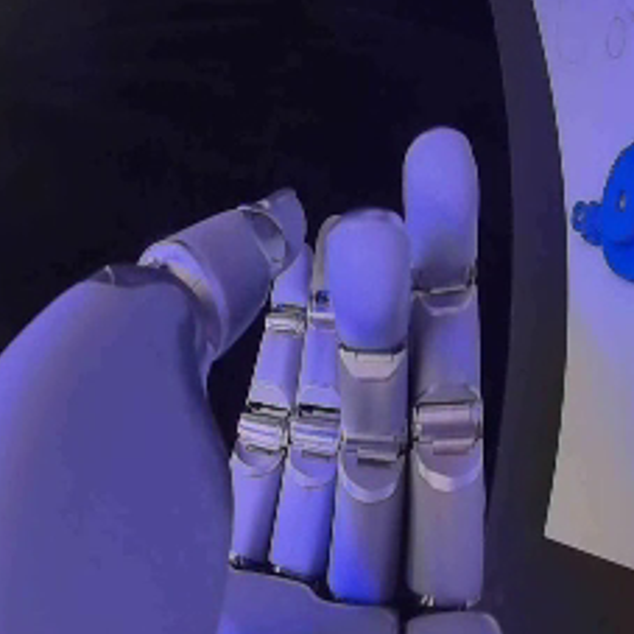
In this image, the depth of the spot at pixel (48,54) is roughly 736 millimeters.
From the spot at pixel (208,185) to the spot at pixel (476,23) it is 664 millimeters.
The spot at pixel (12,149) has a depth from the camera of 682 millimeters.
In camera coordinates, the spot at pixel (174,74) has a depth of 717 millimeters.
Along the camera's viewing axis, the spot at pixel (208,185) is 670 millimeters out.
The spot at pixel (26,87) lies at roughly 716 millimeters from the camera.
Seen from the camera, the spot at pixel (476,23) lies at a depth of 757 millimeters.
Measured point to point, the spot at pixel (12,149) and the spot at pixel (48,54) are 242 millimeters apart.
